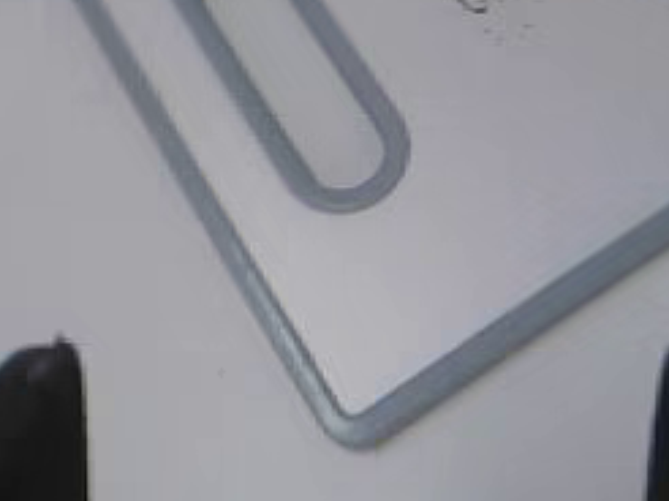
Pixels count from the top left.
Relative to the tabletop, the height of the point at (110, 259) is 0.0 centimeters.
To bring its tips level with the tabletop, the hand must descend 26.2 centimeters.
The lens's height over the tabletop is 38.5 centimeters.
